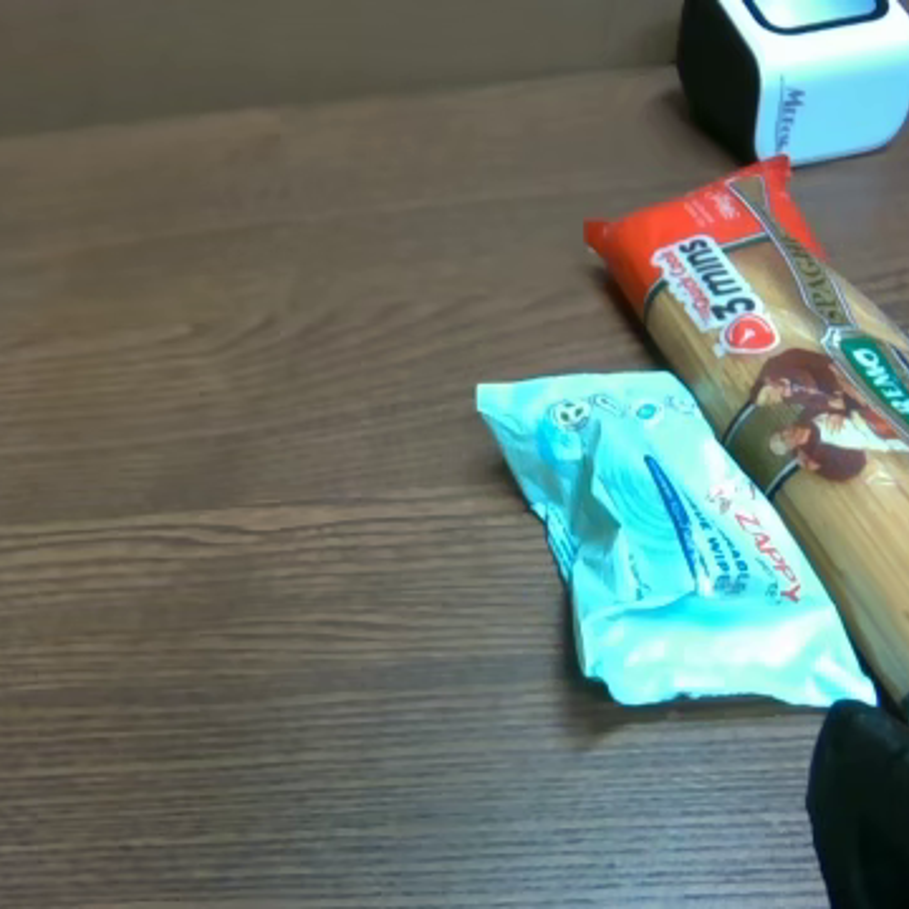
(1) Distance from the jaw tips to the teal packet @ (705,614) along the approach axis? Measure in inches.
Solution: 4.7 inches.
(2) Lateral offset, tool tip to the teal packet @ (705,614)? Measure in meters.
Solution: Approximately 0.098 meters right.
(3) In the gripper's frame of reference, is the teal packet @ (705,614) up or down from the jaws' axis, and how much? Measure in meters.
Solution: Go 0.071 meters down.
